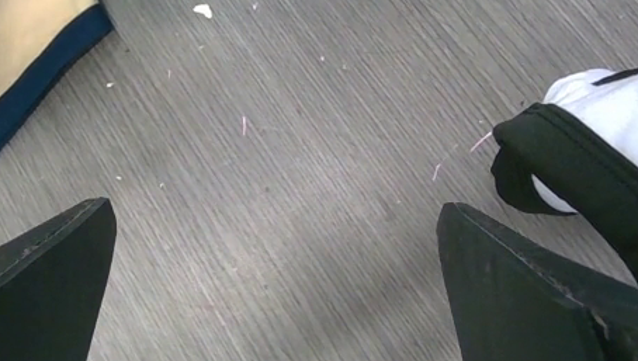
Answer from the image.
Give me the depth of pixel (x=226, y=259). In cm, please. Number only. 29.7
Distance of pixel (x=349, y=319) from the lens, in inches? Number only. 11.3
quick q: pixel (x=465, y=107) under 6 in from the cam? No.
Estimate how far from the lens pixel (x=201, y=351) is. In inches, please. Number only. 11.6
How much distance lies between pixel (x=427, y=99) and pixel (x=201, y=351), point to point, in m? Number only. 0.162
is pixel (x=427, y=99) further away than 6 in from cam Yes.
